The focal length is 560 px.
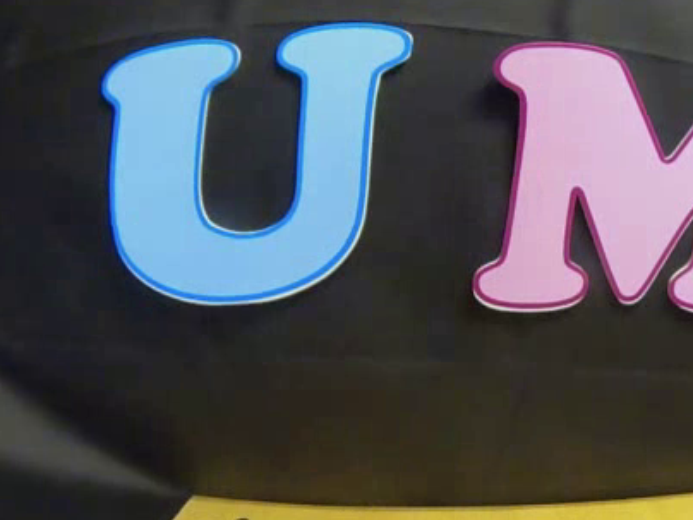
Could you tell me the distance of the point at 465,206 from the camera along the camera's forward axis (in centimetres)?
52.0

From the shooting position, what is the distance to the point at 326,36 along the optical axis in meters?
0.516

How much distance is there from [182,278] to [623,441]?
54.0cm

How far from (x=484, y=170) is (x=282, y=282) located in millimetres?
233

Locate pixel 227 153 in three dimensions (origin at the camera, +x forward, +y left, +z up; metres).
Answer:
(0.554, 0.132, 0.122)

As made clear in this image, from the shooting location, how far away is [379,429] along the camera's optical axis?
1.942 feet

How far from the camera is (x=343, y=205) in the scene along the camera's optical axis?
1.760ft

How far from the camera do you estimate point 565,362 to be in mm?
529

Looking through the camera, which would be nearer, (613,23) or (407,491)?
(613,23)

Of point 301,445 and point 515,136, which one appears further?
point 301,445

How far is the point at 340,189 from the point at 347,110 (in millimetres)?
86

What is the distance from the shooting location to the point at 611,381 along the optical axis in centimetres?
52.2

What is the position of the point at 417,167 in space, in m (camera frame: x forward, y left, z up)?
(0.524, -0.063, 0.099)

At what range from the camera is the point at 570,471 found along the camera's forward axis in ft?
1.817

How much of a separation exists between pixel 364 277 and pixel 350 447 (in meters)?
0.225

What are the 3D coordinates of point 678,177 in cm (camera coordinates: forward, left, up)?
(46.5, -31.3, 10.5)

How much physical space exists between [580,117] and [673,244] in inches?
6.91

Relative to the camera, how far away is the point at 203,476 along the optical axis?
0.670 meters

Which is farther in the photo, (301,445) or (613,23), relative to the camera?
(301,445)

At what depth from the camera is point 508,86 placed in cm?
49.0

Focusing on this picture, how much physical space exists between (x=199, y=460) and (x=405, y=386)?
12.20 inches
